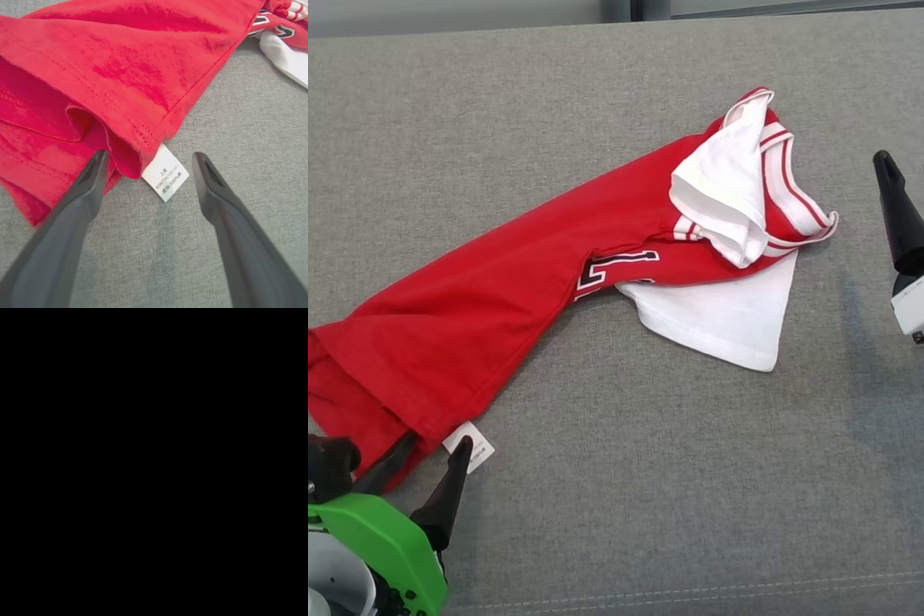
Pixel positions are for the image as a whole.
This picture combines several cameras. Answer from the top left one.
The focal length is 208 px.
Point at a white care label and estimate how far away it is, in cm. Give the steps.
Pixel: (164, 173)
Edge pixels: (150, 185), (178, 160)
Size in the image = √((178 − 150)² + (185 − 160)²) = 38 px
True size ≈ 2.5 cm
Depth = focal length × true size / size in the image = 208 × 2.5 / 38 = 13.7 cm
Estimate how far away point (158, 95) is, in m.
0.135
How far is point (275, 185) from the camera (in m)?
0.156
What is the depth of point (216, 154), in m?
0.150
